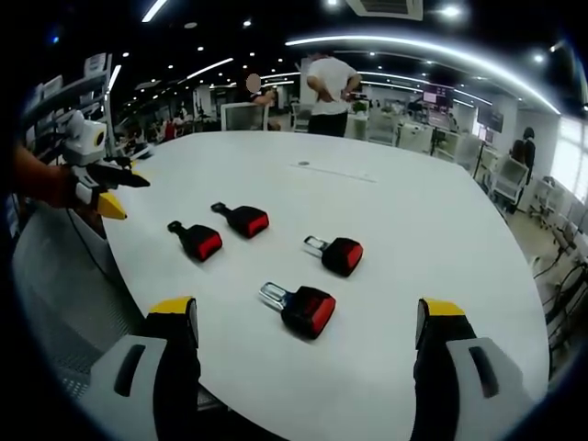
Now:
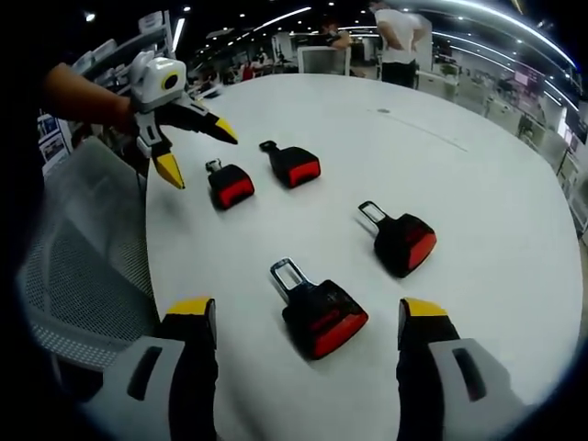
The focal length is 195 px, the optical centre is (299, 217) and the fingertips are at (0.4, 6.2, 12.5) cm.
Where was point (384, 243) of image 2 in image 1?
[328, 258]
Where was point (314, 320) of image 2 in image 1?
[304, 309]
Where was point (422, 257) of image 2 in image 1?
[356, 261]
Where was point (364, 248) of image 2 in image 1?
[315, 265]
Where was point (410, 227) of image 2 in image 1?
[342, 244]
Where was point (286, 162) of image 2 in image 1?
[241, 218]
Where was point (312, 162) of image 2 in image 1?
[263, 215]
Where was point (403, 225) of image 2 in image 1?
[338, 244]
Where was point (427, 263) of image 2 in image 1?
[361, 264]
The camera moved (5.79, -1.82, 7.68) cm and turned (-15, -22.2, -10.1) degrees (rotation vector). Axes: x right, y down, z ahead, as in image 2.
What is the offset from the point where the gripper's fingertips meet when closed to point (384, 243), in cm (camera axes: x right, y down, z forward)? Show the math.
Same point in image 1: (328, 258)
Lens distortion: too large to triangulate
Estimated depth ≈ 16.2 cm
Right of the camera ≈ 7.6 cm
Down from the camera ≈ 2.4 cm
Offset = (right, down, depth) − fingertips = (7.6, 2.4, 16.2) − (0.4, 6.2, 12.5) = (7.2, -3.8, 3.7) cm
If I closed now, would that point be between the fingertips? no
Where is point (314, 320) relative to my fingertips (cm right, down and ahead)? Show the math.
Same point in image 1: (304, 309)
Lens distortion: small
Corrected for the turn = (304, 309) rotated by (15, 22.2, 10.1) degrees = (368, 262)
Parallax in y = 262 − 320 = -58 px
Pixels from centre = 262 − 217 = 45 px
Depth = (focal length × move down − pixels from centre × move ahead) ÷ parallax = (195 × (-1.82) − 45 × 7.68) ÷ (-58) = (-354.9 − 345.6) ÷ (-58) = -700.5 ÷ (-58) = 12.1 cm
Right of the camera ≈ 1.0 cm
Down from the camera ≈ 7.1 cm
Offset = (right, down, depth) − fingertips = (1.0, 7.1, 12.1) − (0.4, 6.2, 12.5) = (0.6, 0.9, -0.4) cm
If I closed now, would that point be between the fingertips? yes
